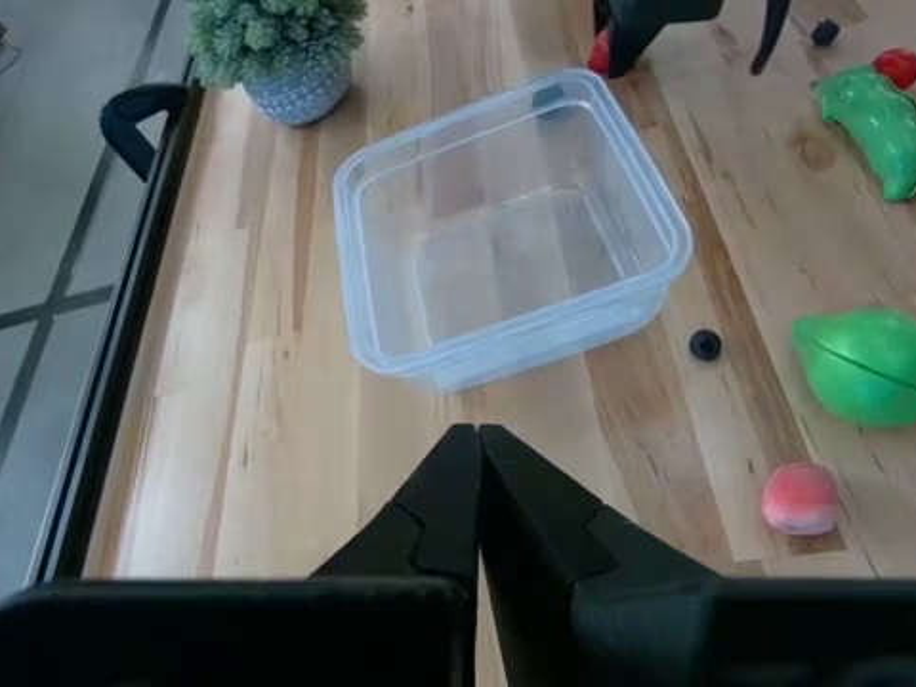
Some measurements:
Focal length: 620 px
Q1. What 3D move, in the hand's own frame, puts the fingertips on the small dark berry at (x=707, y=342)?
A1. In the end effector's own frame, reaching the small dark berry at (x=707, y=342) takes a move of 0.128 metres right, 0.047 metres down and 0.196 metres forward.

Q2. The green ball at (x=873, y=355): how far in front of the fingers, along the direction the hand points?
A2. Roughly 0.131 metres.

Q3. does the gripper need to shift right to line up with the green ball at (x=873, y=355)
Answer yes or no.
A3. Yes.

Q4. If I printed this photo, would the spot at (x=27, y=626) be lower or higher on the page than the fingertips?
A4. The spot at (x=27, y=626) is lower in the photo.

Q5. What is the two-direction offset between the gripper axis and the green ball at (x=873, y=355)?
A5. The sideways and vertical offset from the gripper's axis to the green ball at (x=873, y=355) is 0.165 metres right and 0.030 metres down.

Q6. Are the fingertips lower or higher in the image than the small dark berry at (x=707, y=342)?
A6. The fingertips are lower in the image.

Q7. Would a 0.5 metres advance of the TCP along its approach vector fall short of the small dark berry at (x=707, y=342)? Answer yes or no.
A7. No.

